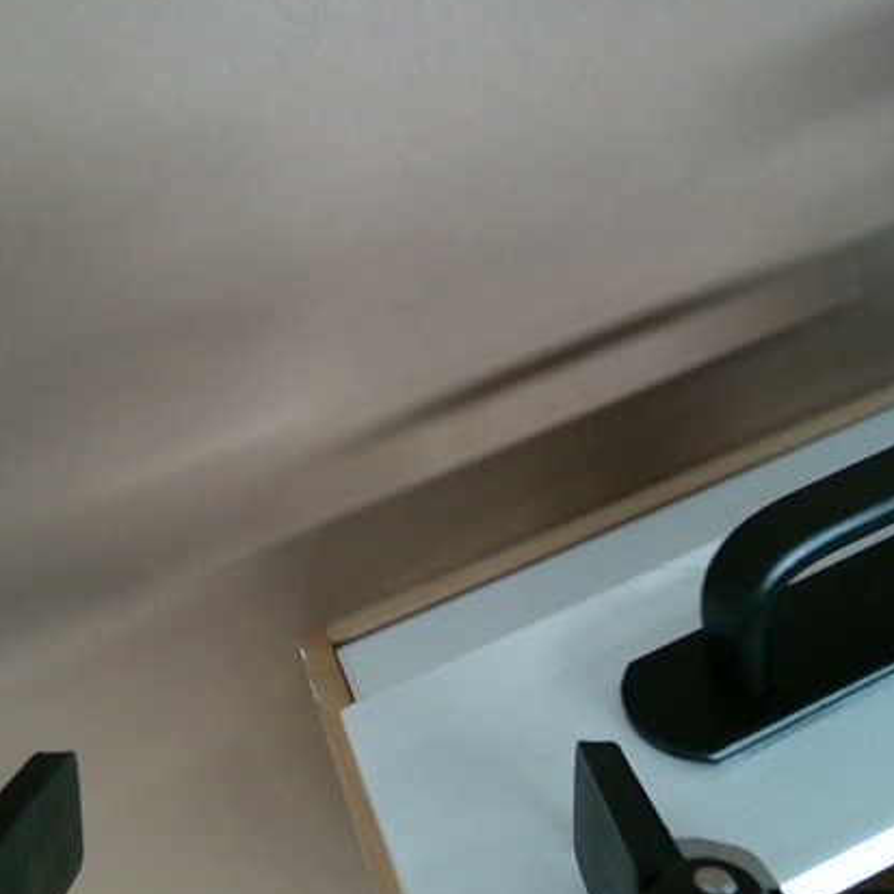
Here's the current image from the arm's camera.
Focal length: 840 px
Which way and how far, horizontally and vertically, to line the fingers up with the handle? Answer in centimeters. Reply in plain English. Roughly 14.1 centimeters right and 4.7 centimeters up.
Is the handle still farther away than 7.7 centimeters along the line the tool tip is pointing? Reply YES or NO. NO
